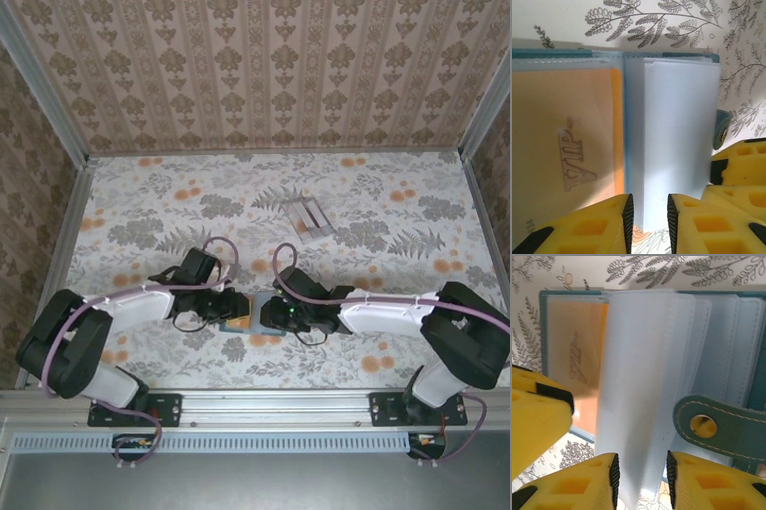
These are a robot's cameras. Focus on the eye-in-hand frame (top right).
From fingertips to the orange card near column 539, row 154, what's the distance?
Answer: 52 mm
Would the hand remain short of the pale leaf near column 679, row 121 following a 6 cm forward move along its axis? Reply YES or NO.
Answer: NO
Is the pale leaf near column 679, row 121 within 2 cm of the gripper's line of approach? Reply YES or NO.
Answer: NO
